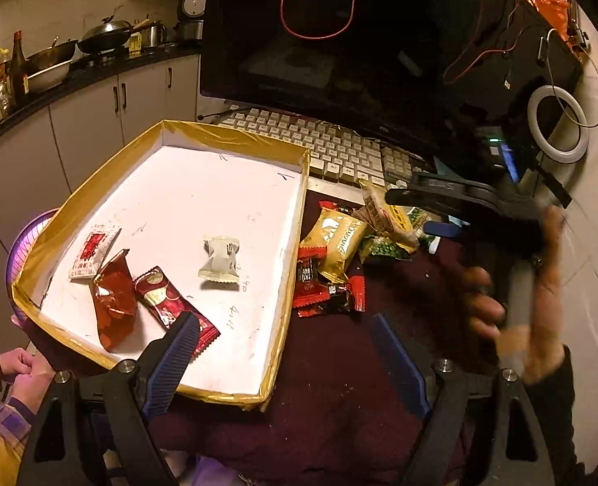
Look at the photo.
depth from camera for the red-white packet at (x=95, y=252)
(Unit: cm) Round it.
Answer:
17 cm.
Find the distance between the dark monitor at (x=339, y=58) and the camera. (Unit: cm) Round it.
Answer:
34 cm.
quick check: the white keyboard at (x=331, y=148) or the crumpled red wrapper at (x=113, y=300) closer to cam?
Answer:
The crumpled red wrapper.
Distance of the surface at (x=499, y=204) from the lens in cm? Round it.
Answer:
15 cm.
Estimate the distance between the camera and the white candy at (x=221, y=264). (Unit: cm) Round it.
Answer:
20 cm.
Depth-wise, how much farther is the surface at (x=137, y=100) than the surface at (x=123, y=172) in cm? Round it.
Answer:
66 cm.
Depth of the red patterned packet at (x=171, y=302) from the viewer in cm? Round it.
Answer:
17 cm.
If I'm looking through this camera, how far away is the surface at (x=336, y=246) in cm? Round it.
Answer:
24 cm.
